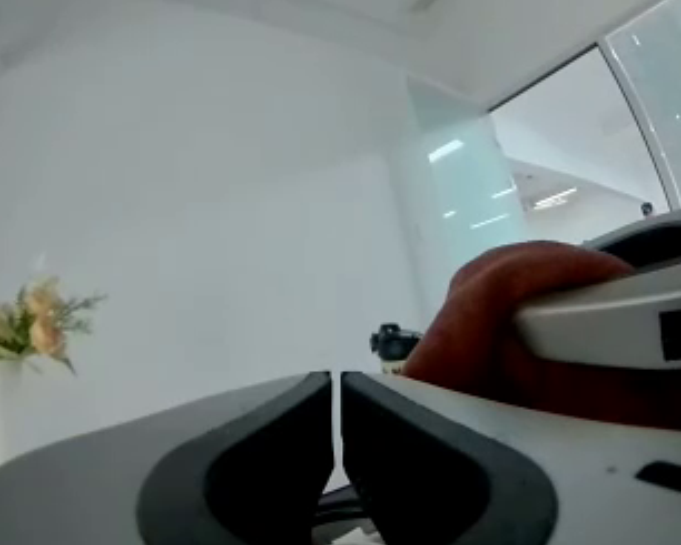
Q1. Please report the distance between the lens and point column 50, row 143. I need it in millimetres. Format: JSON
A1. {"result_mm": 809}

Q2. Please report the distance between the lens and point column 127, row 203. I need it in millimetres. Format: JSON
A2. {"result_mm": 931}

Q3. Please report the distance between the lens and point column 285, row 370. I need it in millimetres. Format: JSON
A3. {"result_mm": 1133}

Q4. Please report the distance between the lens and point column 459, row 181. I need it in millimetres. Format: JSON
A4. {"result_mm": 1792}

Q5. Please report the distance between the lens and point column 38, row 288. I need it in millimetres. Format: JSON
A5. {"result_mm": 313}

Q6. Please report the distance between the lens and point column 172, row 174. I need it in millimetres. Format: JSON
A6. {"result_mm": 1012}

